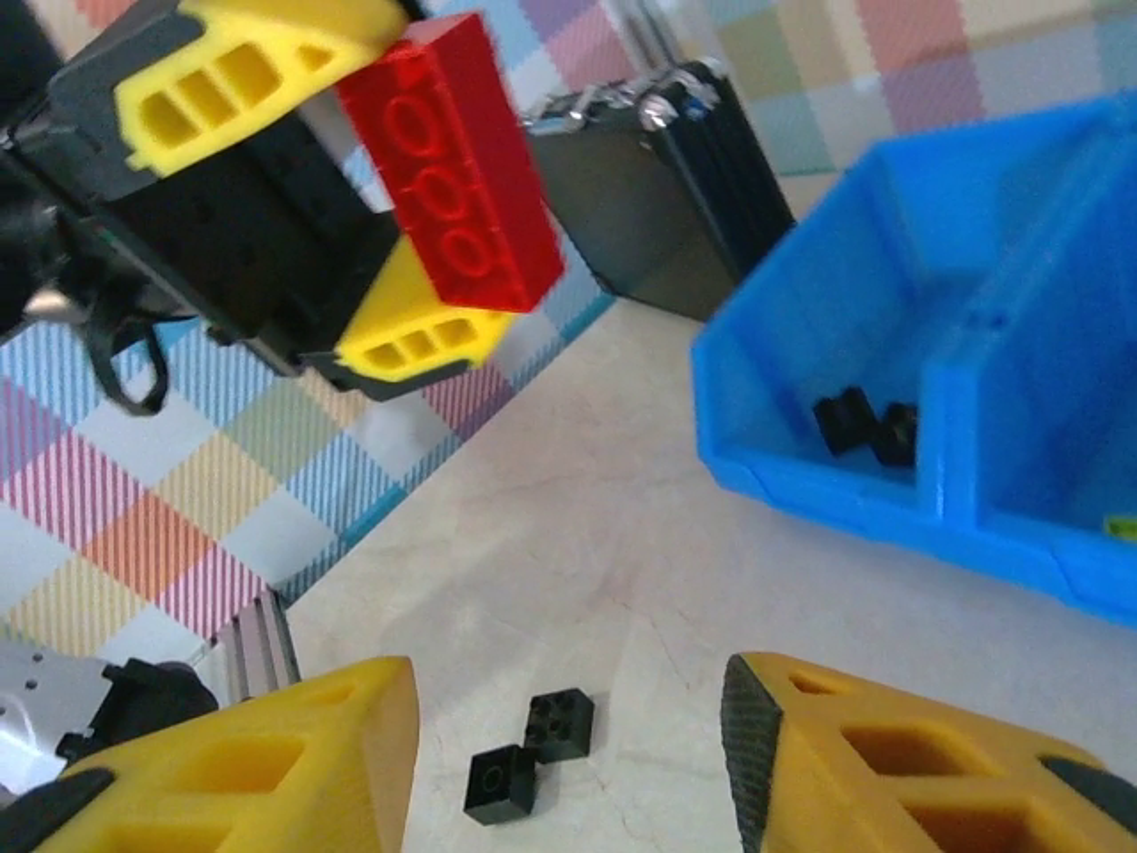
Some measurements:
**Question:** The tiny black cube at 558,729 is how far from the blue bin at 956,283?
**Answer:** 0.389 m

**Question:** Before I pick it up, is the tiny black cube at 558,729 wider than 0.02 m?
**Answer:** Yep

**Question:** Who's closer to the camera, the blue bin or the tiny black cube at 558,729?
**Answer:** The tiny black cube

